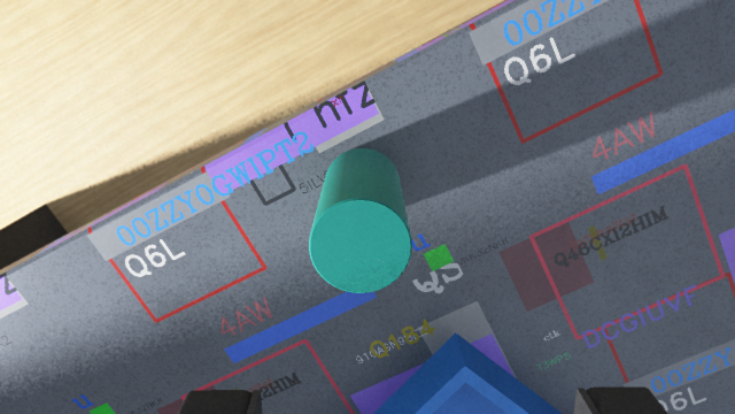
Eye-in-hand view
### The cylinder at pixel column 361, row 223 from the surface at column 233, row 66, distance? Tell me briefly.
Approximately 976 millimetres.

### How far from the camera would you say the cylinder at pixel column 361, row 223 is? Tell me briefly.
The camera is 193 millimetres from the cylinder at pixel column 361, row 223.

### how far is it the surface at column 63, row 311 to the surface at column 230, row 1
Tell me briefly.
Around 885 millimetres.

